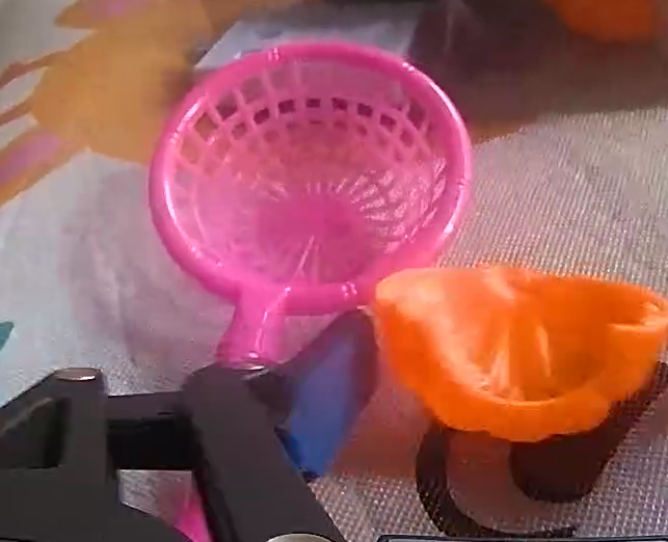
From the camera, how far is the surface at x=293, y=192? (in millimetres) 212 millimetres
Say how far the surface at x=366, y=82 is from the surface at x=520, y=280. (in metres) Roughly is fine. 0.09 metres
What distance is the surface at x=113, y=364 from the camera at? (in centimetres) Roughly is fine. 19 centimetres
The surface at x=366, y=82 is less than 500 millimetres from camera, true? yes
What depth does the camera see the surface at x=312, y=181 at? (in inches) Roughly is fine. 8 inches
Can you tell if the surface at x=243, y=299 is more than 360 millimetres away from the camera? no
